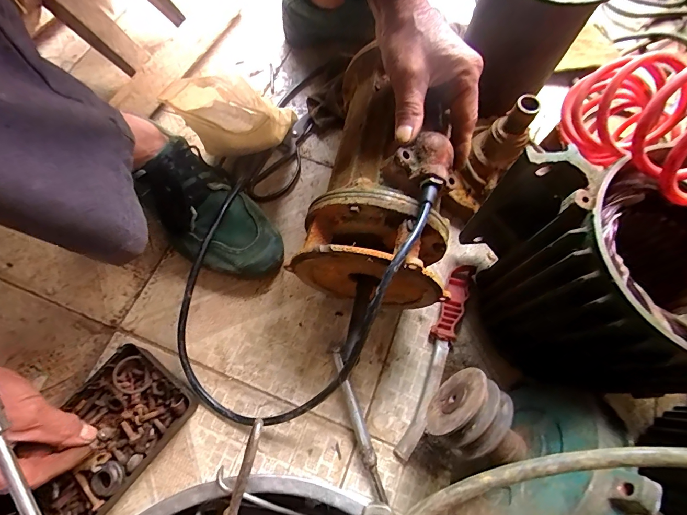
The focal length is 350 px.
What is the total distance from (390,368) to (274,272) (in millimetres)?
179

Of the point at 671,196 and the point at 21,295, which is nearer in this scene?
the point at 671,196

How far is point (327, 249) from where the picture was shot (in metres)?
0.303

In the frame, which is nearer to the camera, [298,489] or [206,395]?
[298,489]

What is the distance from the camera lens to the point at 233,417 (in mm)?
375

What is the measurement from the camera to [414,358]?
1.351 feet

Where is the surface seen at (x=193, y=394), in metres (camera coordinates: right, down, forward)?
(-0.161, 0.147, 0.379)

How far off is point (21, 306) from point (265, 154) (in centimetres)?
34.9

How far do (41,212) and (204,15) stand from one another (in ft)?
2.023

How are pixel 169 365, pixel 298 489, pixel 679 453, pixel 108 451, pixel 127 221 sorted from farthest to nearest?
pixel 169 365 > pixel 108 451 > pixel 127 221 > pixel 298 489 > pixel 679 453

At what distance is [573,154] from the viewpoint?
0.280m

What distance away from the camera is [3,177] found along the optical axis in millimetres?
192

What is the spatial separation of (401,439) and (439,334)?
120 mm

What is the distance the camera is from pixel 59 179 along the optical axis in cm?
22.6

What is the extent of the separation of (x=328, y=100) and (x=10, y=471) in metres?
0.508

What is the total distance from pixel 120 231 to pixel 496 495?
36.5cm

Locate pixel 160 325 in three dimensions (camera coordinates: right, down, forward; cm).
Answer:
(-21.6, 8.0, 41.5)

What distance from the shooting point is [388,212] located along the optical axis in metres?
0.313

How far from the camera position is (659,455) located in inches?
7.65

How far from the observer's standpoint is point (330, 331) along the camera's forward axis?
0.423 meters

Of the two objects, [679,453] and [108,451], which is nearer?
[679,453]

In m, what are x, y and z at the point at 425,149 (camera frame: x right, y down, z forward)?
(0.074, -0.096, 0.316)

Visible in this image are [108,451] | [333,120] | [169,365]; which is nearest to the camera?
[108,451]
